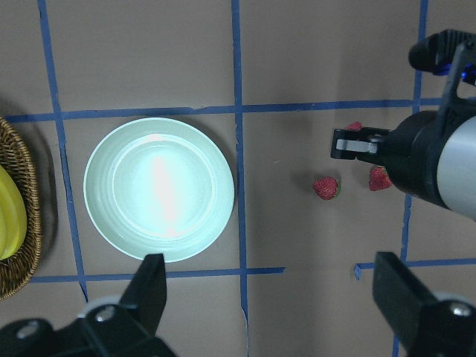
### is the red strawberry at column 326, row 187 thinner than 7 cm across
yes

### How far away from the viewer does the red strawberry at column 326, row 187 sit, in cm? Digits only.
45.7

